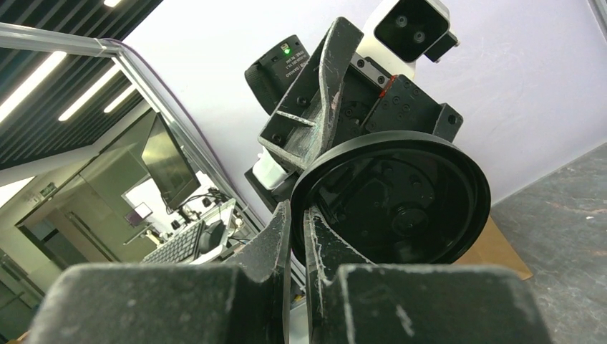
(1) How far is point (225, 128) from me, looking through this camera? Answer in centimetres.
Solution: 86.6 centimetres
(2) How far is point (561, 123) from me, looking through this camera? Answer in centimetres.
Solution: 79.8 centimetres
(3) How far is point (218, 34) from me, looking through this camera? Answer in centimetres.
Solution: 79.1 centimetres
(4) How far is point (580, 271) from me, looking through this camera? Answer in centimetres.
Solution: 52.5 centimetres
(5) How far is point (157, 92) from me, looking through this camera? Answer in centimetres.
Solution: 83.4 centimetres
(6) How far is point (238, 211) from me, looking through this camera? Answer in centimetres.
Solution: 89.4 centimetres
